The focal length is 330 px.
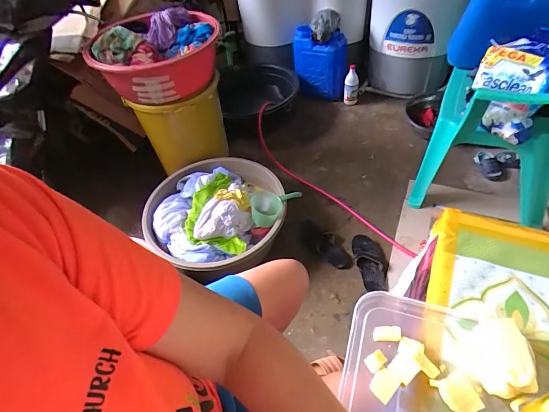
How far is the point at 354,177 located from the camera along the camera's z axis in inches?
69.87

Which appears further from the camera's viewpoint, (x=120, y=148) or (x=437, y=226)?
(x=120, y=148)

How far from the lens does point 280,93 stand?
2372 mm

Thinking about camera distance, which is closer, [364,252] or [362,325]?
[362,325]

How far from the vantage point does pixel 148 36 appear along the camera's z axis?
1572 millimetres

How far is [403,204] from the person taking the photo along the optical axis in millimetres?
1622

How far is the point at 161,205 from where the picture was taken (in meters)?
1.534

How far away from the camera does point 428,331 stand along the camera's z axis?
1.624 ft

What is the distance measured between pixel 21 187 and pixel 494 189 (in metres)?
1.924

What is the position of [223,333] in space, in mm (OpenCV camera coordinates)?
(-48, 119, 314)

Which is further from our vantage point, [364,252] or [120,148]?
[120,148]

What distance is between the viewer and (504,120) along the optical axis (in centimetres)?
116.1

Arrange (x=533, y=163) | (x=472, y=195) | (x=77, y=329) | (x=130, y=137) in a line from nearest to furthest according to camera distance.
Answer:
(x=77, y=329) → (x=533, y=163) → (x=472, y=195) → (x=130, y=137)

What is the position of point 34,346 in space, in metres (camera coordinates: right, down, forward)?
(-0.132, 0.077, 0.183)

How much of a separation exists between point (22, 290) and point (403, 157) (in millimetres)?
1833

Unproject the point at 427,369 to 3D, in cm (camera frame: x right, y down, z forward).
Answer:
(20.7, 22.1, 45.2)

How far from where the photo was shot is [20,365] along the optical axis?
177 mm

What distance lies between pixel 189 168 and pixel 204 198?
1.081 ft

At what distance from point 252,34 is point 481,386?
7.732 ft

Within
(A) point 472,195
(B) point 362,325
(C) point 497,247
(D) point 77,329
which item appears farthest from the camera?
(A) point 472,195

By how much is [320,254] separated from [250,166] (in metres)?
0.528

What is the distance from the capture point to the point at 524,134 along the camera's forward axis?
1184mm

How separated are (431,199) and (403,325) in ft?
4.247
